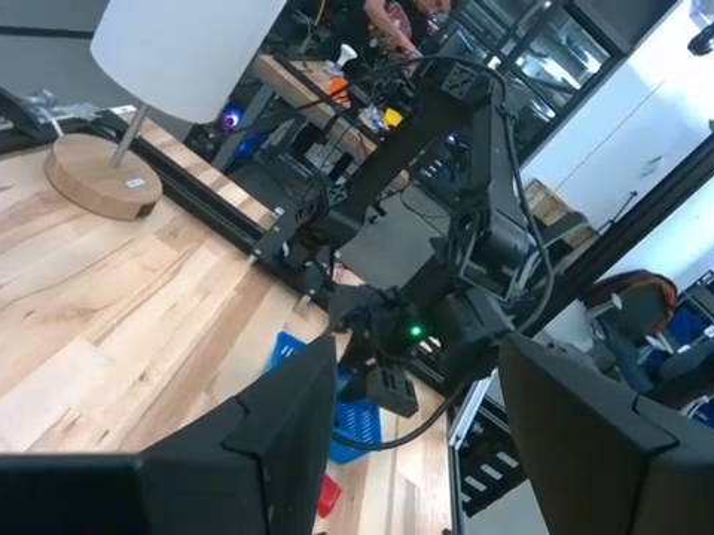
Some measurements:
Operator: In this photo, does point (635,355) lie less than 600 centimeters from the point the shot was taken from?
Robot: yes
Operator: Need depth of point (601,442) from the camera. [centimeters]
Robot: 6.5 centimeters
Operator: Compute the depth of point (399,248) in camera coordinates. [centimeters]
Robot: 396.7 centimeters
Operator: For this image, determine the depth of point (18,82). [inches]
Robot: 94.8 inches
